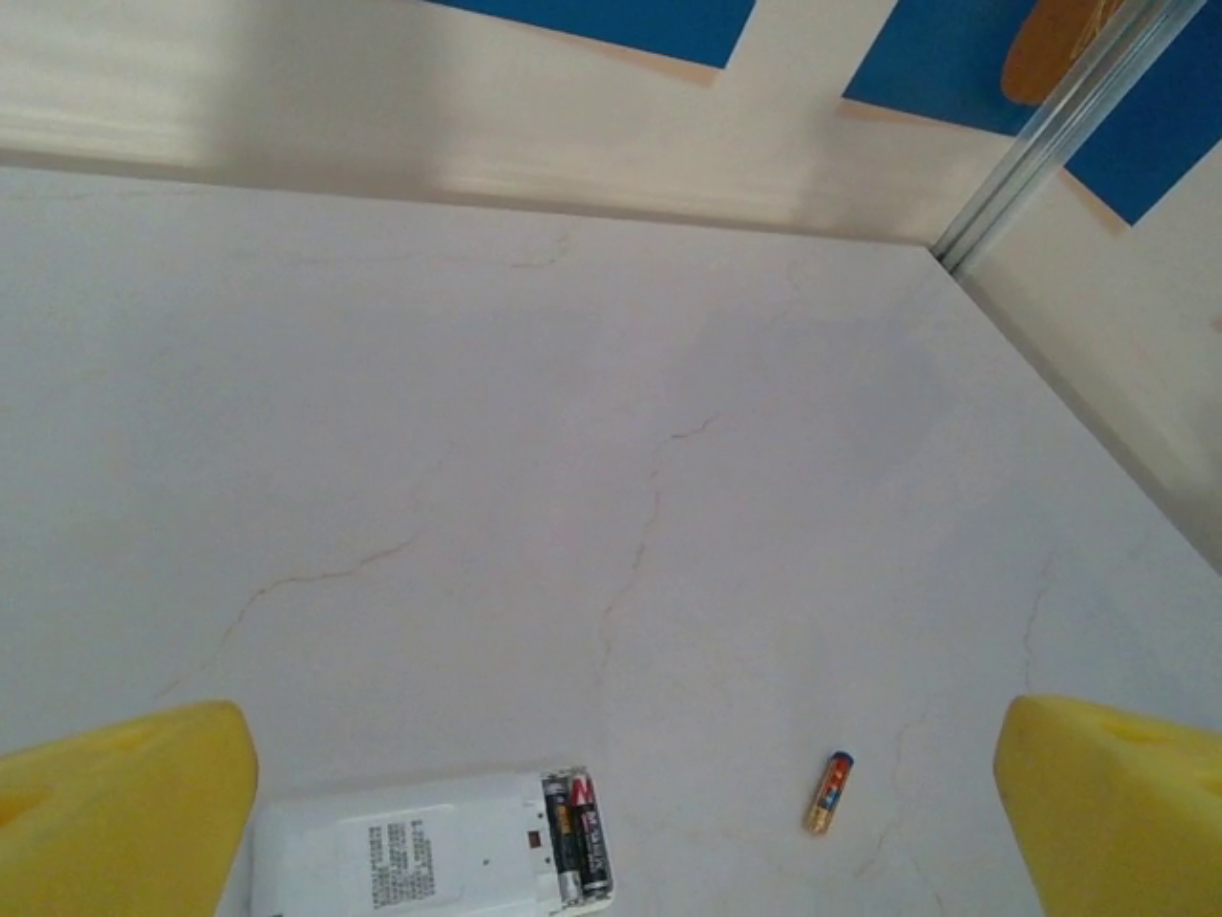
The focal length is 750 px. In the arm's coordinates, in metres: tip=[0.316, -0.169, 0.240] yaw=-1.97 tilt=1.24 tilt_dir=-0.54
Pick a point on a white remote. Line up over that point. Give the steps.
White remote: pixel (401, 851)
Where the gripper would land: below the picture
Error right in the picture ≈ -0.002 m
Error up in the picture ≈ 0.043 m
Picture right, in the arm's axes = (cos(yaw), sin(yaw)) = (cos(-1.97), sin(-1.97)) = (-0.389, -0.921)
Picture up, in the arm's axes = (-sin(yaw), cos(yaw)) = (0.921, -0.389)
Move = error right × picture right + error up × picture up = -0.002 × (-0.389, -0.921) + 0.043 × (0.921, -0.389) = (0.040, -0.015) m
New position = tip + move = (0.316, -0.169) + (0.040, -0.015) = (0.356, -0.184) m
Distance to move = √(0.040² + (-0.015)²) = 0.043 m
Lined up to begin with (within 0.02 m)? 0.043 ≥ 0.02, so no
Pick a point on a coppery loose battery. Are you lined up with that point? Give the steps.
Coppery loose battery: pixel (827, 791)
Where the gripper would land: below the picture
Error right in the picture ≈ 0.186 m
Error up in the picture ≈ 0.088 m
Picture right, in the arm's axes = (cos(yaw), sin(yaw)) = (cos(-1.97), sin(-1.97)) = (-0.389, -0.921)
Picture up, in the arm's axes = (-sin(yaw), cos(yaw)) = (0.921, -0.389)
Move = error right × picture right + error up × picture up = 0.186 × (-0.389, -0.921) + 0.088 × (0.921, -0.389) = (0.009, -0.206) m
New position = tip + move = (0.316, -0.169) + (0.009, -0.206) = (0.325, -0.375) m
Distance to move = √(0.009² + (-0.206)²) = 0.206 m
Lined up (within 0.02 m)? 0.206 ≥ 0.02, so no
